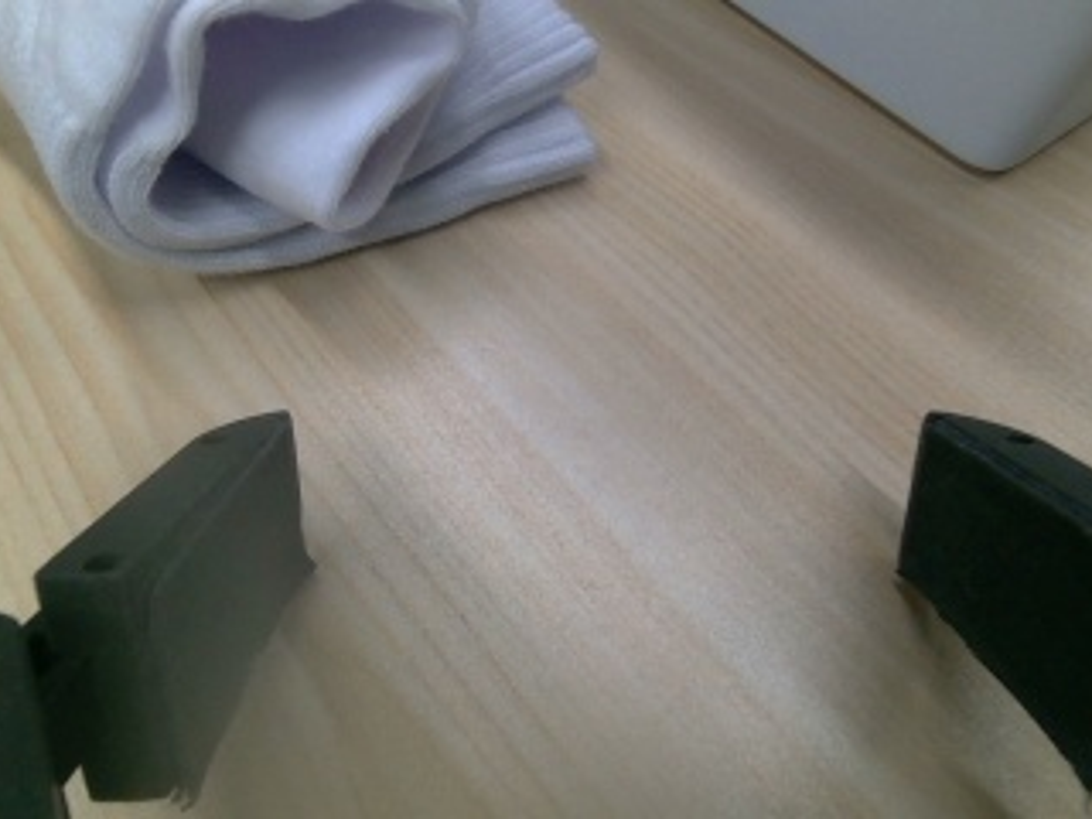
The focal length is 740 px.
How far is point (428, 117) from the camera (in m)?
0.120
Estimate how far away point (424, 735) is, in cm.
9.4
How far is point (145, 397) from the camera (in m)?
0.117
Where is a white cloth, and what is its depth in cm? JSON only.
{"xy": [267, 131], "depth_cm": 10.4}
